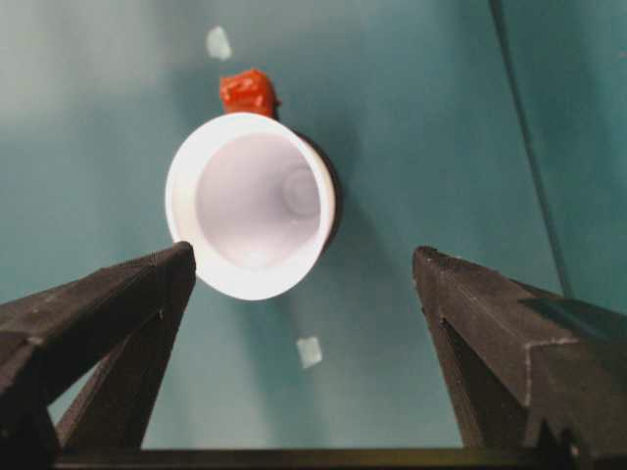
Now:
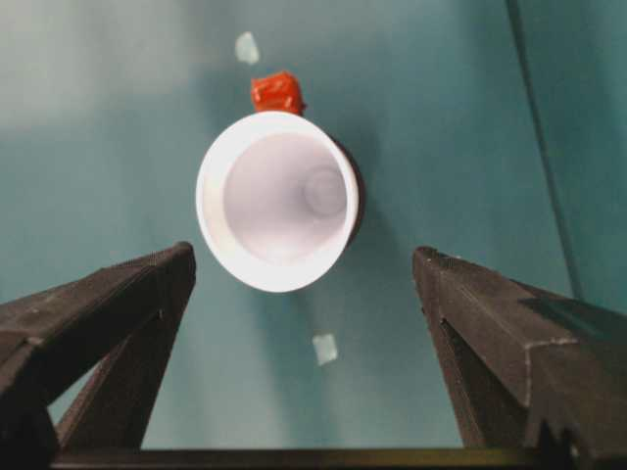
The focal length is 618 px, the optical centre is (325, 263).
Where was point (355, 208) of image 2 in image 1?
[330, 208]
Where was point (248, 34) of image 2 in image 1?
[219, 29]
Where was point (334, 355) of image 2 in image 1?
[319, 358]
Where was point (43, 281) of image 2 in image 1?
[16, 292]
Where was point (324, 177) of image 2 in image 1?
[301, 177]
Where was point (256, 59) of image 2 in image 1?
[228, 55]
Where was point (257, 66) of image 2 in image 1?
[229, 61]
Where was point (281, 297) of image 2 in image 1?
[260, 303]
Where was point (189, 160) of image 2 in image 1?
[162, 162]
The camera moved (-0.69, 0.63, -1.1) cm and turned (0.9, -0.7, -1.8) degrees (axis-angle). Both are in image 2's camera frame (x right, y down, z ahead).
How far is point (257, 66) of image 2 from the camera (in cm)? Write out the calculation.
Same point in image 1: (229, 61)
Lens distortion: small
With the camera's turn undone = (229, 61) rotated by (-0.9, 0.7, 1.8) degrees = (243, 69)
Disparity in x = 243 - 257 = -14 px
Pixels from centre = 243 - 325 = -82 px
Depth = (focal length × move right - pixels from centre × move ahead) / disparity = (618 × (-0.69) - (-82) × (-1.1)) / (-14) = (-426.42 - 90.2) / (-14) = -516.62 / (-14) = 36.9 cm
